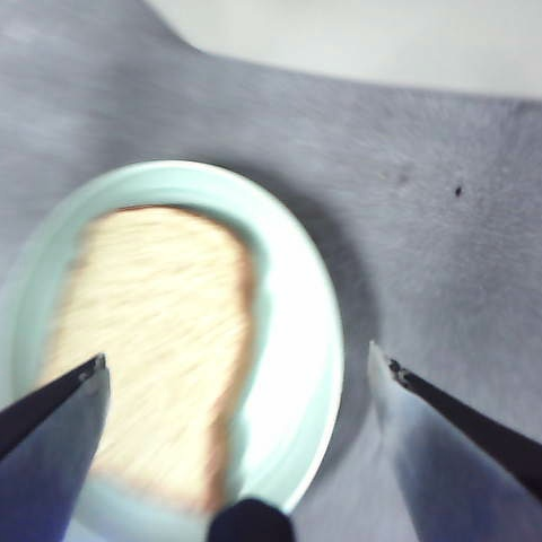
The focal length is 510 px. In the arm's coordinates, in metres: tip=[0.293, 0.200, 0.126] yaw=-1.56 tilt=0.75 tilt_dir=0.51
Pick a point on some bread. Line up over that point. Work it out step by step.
Bread: pixel (156, 328)
Where the gripper would land: (333, 385)
Error right in the picture ≈ -0.090 m
Error up in the picture ≈ 0.029 m
Picture right, in the arm's axes = (cos(yaw), sin(yaw)) = (cos(-1.56), sin(-1.56)) = (0.011, -1.000)
Picture up, in the arm's axes = (-sin(yaw), cos(yaw)) = (1.000, 0.011)
Move = error right · picture right + error up · picture up = -0.090 · (0.011, -1.000) + 0.029 · (1.000, 0.011) = (0.028, 0.090) m
Target = tip + move = (0.293, 0.200) + (0.028, 0.090) = (0.321, 0.290) m
Length of the move = √(0.028² + 0.090²) = 0.094 m
Already lined up (within 0.02 m)? 0.094 ≥ 0.02, so no
